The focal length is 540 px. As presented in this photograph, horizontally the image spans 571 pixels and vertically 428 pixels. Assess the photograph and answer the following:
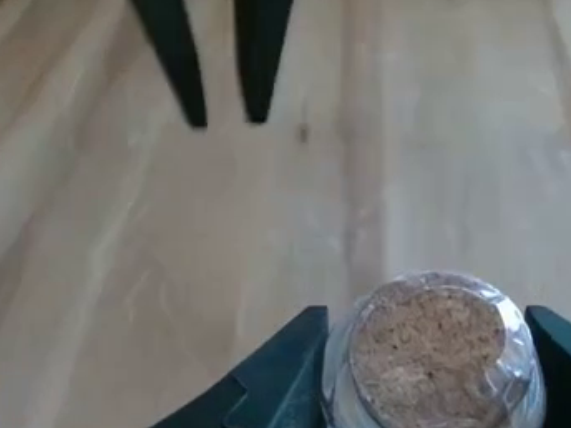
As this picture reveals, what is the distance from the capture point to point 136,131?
0.742 feet

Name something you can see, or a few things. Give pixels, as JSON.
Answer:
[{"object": "clear spice jar", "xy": [429, 384]}]

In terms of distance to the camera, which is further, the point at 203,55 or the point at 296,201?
the point at 203,55

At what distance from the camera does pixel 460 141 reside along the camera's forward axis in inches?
8.09

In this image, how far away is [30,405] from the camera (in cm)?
15.3

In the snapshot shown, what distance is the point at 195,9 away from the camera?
0.29 m

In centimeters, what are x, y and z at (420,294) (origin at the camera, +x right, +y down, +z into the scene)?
(2.3, 1.4, 8.9)

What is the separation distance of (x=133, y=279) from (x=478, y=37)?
0.629 ft

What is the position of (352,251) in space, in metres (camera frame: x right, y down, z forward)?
(0.022, 0.012, 0.176)

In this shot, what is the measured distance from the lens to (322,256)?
0.577 feet

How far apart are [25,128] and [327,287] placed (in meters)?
0.14

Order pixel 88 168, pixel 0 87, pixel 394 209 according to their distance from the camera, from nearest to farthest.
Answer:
pixel 394 209, pixel 88 168, pixel 0 87

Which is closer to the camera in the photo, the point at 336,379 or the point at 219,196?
the point at 336,379

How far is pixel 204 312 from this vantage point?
16.6cm

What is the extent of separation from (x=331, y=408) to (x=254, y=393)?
0.069ft

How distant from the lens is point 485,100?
0.22m

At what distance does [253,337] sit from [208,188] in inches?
2.53

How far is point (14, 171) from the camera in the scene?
216mm
